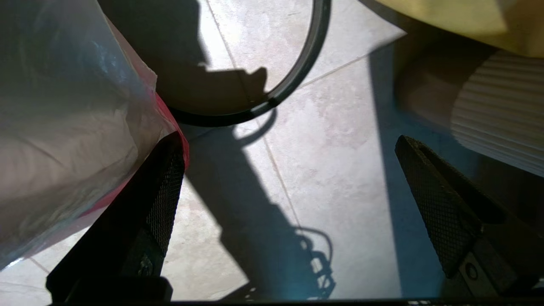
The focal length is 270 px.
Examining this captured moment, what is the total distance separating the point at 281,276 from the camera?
0.483m

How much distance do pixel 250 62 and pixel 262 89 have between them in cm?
3.5

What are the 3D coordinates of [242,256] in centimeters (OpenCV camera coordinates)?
(-4.7, 16.1, 43.0)

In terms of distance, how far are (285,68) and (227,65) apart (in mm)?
71

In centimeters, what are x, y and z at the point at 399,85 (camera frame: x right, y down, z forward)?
(18.8, -10.2, 40.5)

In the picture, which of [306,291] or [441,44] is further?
[306,291]

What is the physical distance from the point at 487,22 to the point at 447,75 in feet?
0.262

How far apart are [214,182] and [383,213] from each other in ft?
1.098

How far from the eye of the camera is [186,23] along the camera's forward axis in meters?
0.278

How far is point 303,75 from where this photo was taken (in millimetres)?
325

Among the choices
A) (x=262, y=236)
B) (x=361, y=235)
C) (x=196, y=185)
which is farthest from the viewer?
(x=361, y=235)

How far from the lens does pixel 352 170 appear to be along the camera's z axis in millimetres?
445

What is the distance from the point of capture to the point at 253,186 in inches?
15.23

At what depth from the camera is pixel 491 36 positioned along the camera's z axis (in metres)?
0.278

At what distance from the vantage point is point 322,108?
0.379 metres

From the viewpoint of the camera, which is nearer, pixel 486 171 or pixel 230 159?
pixel 230 159

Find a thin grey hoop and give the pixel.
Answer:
(306,63)

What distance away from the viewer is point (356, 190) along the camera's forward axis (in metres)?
0.465
